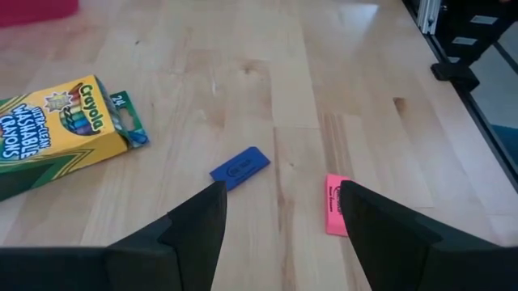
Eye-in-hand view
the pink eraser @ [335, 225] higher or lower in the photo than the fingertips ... Lower.
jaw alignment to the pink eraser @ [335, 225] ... 5cm to the right; 7cm down.
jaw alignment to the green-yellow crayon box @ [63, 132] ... 16cm to the left; 0cm up.
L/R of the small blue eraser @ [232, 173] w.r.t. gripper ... Left.
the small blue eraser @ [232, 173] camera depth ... 21cm.
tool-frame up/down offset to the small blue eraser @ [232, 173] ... 4cm down.
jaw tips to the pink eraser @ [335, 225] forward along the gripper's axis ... 7cm.
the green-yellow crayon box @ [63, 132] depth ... 19cm.
